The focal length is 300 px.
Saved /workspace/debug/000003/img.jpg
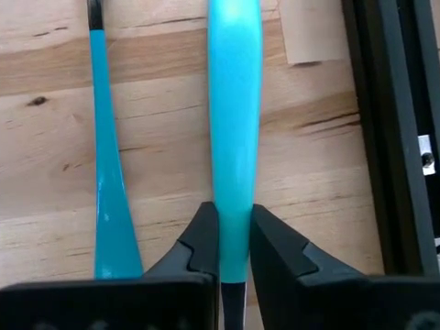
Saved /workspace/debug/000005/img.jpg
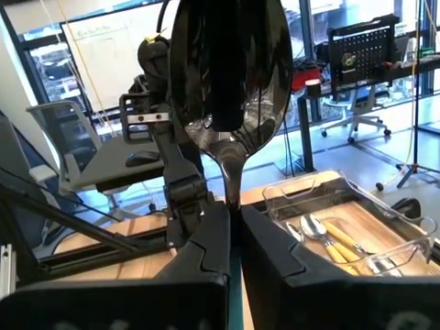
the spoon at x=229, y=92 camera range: 10.2cm
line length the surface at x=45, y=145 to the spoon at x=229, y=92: 358.4cm
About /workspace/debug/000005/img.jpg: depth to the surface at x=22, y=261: 59.8cm
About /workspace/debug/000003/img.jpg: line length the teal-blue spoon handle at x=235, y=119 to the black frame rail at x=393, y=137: 5.8cm
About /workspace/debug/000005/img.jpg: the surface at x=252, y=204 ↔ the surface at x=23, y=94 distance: 319.3cm
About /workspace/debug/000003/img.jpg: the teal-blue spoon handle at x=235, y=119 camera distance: 9.6cm
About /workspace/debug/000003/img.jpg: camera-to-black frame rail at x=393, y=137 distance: 10.7cm
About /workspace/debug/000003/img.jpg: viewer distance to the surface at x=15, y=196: 10.3cm
